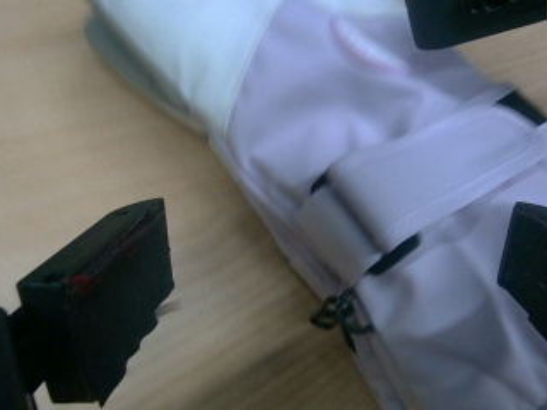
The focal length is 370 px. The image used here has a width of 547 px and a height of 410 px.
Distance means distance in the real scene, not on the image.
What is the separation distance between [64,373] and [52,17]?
0.685 feet

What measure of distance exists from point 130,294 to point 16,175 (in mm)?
115

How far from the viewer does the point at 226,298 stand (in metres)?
0.14

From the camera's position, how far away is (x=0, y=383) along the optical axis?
52 mm

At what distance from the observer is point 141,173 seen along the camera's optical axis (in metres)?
0.17

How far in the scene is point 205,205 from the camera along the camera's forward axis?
6.35 inches

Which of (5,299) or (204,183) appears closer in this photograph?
(5,299)

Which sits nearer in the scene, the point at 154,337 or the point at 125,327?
the point at 125,327

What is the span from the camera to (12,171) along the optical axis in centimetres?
15.8

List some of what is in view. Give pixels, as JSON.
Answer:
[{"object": "strapped cuff", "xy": [417, 180]}]

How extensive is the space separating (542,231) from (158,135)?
0.15 meters

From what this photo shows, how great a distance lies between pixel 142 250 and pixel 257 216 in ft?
0.28

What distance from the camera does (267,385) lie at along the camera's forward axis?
129 millimetres

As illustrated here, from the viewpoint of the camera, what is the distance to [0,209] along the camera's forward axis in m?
0.15

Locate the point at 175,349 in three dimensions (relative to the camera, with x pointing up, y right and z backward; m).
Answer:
(-0.050, -0.034, -0.131)

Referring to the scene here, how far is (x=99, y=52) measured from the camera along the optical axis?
0.613ft

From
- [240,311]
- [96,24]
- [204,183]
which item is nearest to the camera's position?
[240,311]

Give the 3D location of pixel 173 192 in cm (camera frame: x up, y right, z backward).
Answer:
(0.5, -4.3, -16.3)
